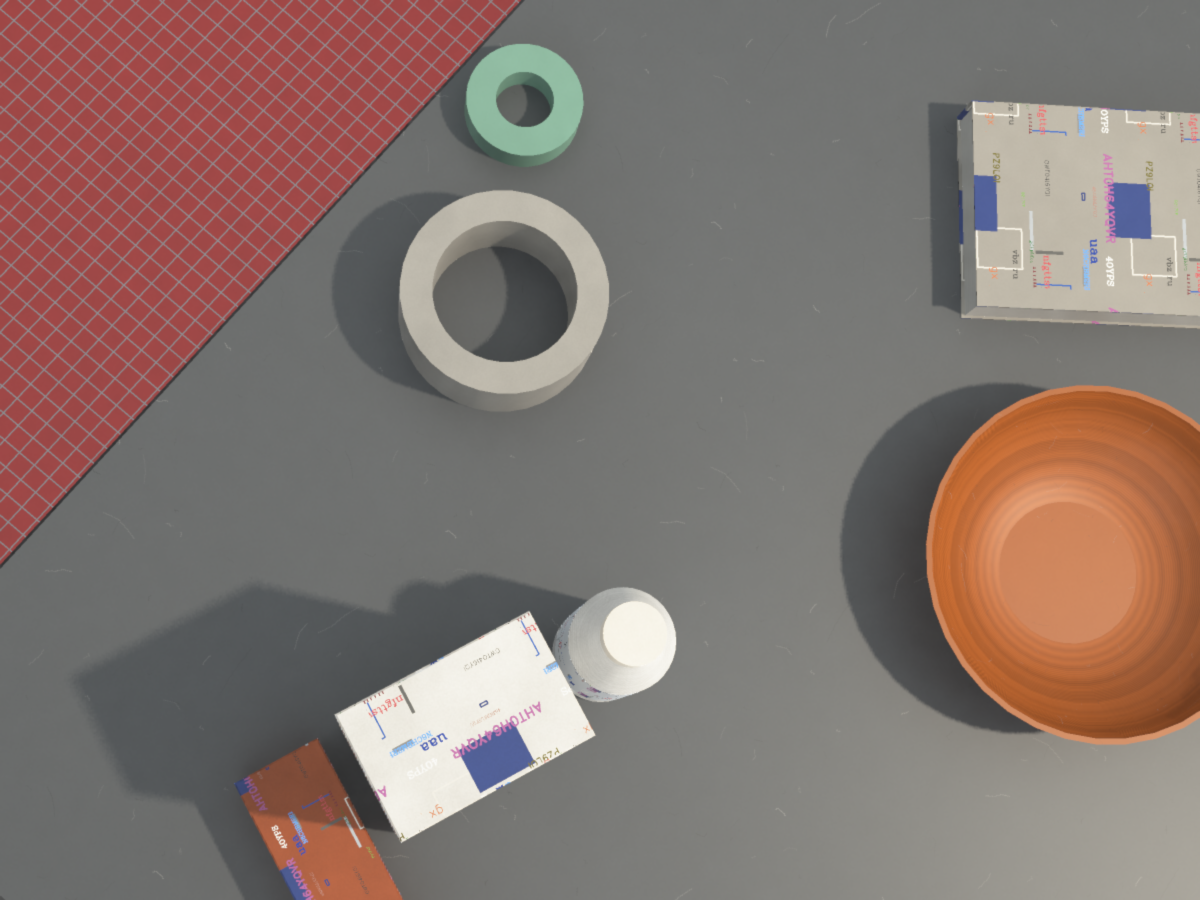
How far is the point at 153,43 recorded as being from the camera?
6.288ft

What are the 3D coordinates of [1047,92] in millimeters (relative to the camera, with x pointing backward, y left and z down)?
(-1087, -259, -207)

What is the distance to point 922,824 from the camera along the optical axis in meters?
1.003

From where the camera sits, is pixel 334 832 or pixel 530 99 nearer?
pixel 334 832

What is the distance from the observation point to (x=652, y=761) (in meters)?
0.991

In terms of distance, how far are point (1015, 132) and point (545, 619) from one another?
378 millimetres

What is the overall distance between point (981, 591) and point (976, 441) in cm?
8.8

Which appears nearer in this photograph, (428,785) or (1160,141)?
(428,785)

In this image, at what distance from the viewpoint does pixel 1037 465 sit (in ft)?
3.394

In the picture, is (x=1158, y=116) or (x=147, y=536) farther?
(x=1158, y=116)

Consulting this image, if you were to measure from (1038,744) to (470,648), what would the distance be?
0.363m

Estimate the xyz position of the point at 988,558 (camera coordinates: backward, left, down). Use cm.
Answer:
(-102.8, -21.3, 6.0)

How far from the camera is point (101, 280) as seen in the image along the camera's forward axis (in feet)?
6.127

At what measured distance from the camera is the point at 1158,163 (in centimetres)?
105.7

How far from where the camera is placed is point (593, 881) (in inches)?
38.45

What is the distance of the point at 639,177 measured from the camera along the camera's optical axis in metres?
1.047

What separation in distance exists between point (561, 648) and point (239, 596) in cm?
17.4
